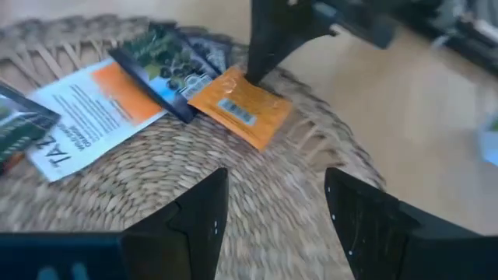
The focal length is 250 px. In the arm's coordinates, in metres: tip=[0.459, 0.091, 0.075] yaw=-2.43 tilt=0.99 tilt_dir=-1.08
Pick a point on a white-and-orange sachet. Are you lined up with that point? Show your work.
White-and-orange sachet: pixel (92, 116)
Going straight down, the gripper lands at: (228, 225)
Gap right in the picture: about -0.098 m
Gap up in the picture: about 0.059 m
Picture right, in the arm's axes = (cos(yaw), sin(yaw)) = (cos(-2.43), sin(-2.43)) = (-0.757, -0.653)
Picture up, in the arm's axes = (-sin(yaw), cos(yaw)) = (0.653, -0.757)
Move = gap right * picture right + gap up * picture up = -0.098 * (-0.757, -0.653) + 0.059 * (0.653, -0.757) = (0.113, 0.019) m
New position = tip + move = (0.459, 0.091) + (0.113, 0.019) = (0.572, 0.110) m
Distance to move = sqrt(0.113^2 + 0.019^2) = 0.115 m
Lined up (within 0.02 m)? 0.115 >= 0.02, so no
